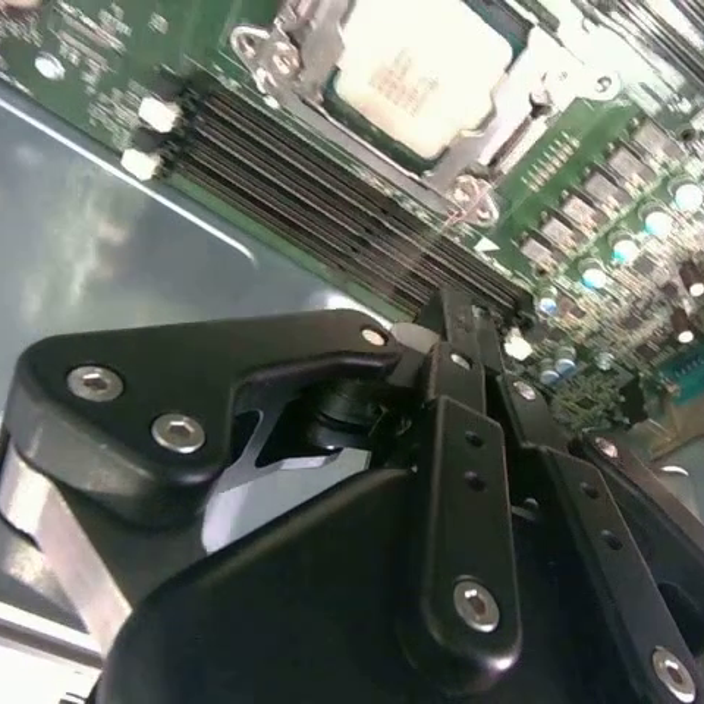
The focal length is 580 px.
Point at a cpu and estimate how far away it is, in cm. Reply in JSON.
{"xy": [415, 66], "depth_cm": 17.2}
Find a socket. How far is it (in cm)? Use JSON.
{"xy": [514, 123], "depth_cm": 18.2}
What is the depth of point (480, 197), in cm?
19.9
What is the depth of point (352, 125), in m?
0.190
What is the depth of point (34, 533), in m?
0.071
